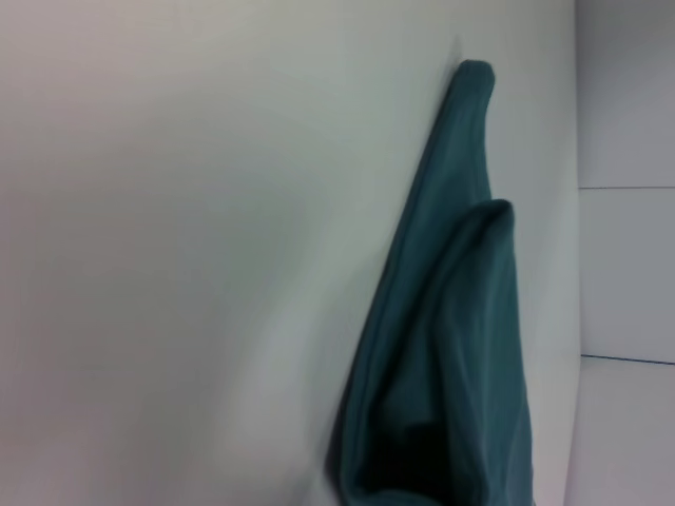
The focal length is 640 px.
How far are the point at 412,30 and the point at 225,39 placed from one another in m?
0.136

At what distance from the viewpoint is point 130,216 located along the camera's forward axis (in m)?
0.112

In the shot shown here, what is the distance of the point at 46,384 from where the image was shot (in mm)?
97

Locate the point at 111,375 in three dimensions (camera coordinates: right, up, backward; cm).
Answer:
(-3.7, -2.0, -10.9)

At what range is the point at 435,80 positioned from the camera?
0.284 metres

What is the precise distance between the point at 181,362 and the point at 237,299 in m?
0.022

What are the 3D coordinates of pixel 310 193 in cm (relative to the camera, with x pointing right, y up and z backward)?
(-0.5, 1.8, -17.6)

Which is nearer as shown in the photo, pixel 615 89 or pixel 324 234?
pixel 324 234

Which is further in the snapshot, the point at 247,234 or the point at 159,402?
the point at 247,234

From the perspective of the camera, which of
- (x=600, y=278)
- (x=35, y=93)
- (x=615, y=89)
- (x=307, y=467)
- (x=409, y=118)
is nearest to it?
(x=35, y=93)

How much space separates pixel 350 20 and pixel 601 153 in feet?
2.786

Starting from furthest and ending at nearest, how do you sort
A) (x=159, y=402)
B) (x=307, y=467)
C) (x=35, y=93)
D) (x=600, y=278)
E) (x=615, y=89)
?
(x=600, y=278)
(x=615, y=89)
(x=307, y=467)
(x=159, y=402)
(x=35, y=93)

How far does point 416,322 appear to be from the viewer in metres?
0.245

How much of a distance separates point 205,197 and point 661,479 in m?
1.058

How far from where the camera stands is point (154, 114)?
117 millimetres

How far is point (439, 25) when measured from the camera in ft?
0.940

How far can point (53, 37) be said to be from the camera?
0.096 meters

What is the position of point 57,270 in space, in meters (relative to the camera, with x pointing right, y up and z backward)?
(-0.041, -0.002, -0.098)

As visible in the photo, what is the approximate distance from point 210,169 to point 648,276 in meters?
1.057

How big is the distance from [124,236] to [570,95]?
32.43 inches

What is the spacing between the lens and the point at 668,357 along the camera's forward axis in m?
1.120

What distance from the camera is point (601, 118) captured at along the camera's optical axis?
918 mm

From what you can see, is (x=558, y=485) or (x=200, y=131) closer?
(x=200, y=131)
